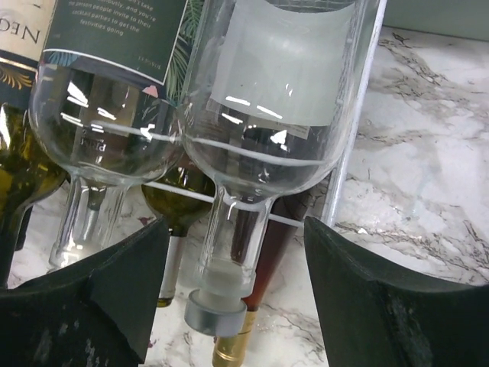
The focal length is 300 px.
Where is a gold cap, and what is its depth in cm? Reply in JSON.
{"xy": [233, 348], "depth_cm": 26.8}
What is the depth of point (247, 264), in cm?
15.9
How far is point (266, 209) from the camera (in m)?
0.16
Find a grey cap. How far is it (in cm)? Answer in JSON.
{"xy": [216, 313], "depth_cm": 15.1}
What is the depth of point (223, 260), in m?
0.16
